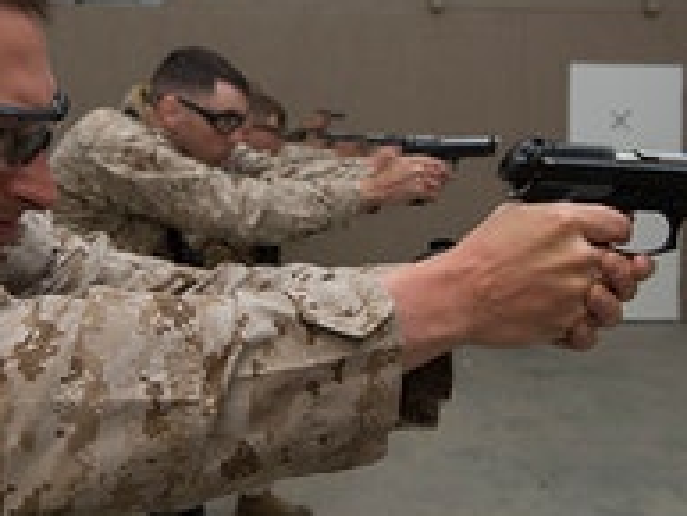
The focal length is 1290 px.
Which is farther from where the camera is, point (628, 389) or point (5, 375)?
point (628, 389)

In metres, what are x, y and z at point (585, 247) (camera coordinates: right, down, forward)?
(0.19, -0.01, 1.00)

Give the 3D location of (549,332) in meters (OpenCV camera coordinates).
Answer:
(0.16, 0.06, 1.00)

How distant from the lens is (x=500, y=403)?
21.4 ft

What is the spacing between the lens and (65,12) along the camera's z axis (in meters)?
8.95

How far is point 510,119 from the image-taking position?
9170mm

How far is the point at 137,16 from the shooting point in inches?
352

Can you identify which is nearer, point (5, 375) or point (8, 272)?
point (5, 375)

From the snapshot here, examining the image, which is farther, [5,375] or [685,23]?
[685,23]

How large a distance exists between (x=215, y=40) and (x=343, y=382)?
8.29 m

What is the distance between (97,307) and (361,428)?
196mm

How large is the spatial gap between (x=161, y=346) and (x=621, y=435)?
5.15 metres

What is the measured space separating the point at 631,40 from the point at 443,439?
4.47 m

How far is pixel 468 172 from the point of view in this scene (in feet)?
30.7

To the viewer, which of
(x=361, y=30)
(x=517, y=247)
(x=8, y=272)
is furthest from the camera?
(x=361, y=30)

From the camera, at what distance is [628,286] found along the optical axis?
1092mm

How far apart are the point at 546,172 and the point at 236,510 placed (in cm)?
321

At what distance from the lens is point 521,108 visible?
913 cm

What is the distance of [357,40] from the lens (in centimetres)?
908

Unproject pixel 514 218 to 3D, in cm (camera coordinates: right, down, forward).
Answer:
(13, -3, 100)

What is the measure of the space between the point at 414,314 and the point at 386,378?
0.06 meters

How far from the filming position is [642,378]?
23.5 ft

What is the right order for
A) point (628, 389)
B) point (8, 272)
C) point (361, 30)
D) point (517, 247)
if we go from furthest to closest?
1. point (361, 30)
2. point (628, 389)
3. point (8, 272)
4. point (517, 247)
